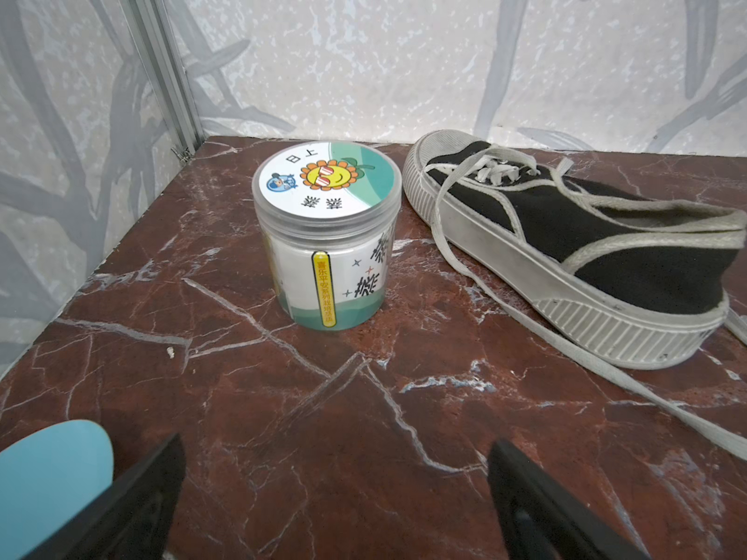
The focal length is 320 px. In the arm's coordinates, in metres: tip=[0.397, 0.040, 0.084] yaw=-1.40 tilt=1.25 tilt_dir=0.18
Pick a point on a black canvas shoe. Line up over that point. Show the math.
Black canvas shoe: pixel (617, 261)
Going straight down, the gripper lands at: (336, 517)
Offset right in the image: about 0.155 m
Offset up in the image: about 0.095 m
Image right, in the arm's axes = (cos(yaw), sin(yaw)) = (cos(-1.40), sin(-1.40)) = (0.170, -0.985)
Image up, in the arm's axes = (-sin(yaw), cos(yaw)) = (0.985, 0.170)
Move = offset right * image right + offset up * image up = 0.155 * (0.170, -0.985) + 0.095 * (0.985, 0.170) = (0.120, -0.137) m
Target = tip + move = (0.397, 0.040) + (0.120, -0.137) = (0.517, -0.097) m
Length of the move = sqrt(0.120^2 + (-0.137)^2) = 0.182 m
Lined up before the move (within 0.02 m)? 0.182 >= 0.02, so no
